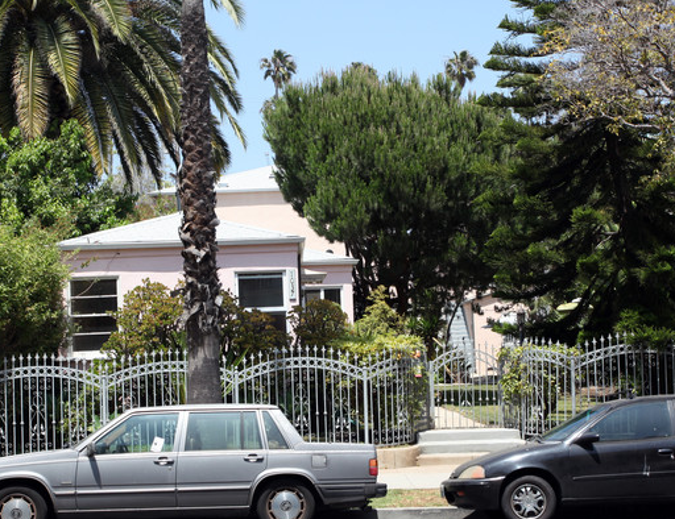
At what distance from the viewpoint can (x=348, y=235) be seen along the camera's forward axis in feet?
94.5

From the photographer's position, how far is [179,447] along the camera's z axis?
10.4 meters

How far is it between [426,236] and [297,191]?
4.58 metres

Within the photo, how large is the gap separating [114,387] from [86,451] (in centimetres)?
517

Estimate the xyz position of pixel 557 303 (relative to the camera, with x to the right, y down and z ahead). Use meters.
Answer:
(5.45, 1.10, 23.31)

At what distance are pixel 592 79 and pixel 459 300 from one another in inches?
674

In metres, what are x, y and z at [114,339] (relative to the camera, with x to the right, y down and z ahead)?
(-3.85, 1.37, 16.17)

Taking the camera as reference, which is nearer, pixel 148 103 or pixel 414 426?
pixel 414 426

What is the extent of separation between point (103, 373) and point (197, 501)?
575cm

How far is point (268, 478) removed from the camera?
34.0 feet

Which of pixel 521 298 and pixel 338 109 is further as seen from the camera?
pixel 338 109

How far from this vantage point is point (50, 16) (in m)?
22.9

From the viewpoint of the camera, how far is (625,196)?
65.1 feet

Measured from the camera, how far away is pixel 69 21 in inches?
898

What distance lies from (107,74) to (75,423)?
11114mm

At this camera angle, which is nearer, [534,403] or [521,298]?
[534,403]

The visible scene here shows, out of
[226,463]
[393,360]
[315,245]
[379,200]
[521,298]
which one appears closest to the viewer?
[226,463]

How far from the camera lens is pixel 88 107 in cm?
2360

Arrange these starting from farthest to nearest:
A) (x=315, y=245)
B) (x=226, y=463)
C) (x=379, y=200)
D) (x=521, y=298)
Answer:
(x=315, y=245) → (x=379, y=200) → (x=521, y=298) → (x=226, y=463)

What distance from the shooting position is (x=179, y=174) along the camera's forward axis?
46.2 ft

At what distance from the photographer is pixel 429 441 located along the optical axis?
1611cm

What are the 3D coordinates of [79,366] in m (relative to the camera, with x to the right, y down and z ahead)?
(-5.19, 2.16, 18.93)

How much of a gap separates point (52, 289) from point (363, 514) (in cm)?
728
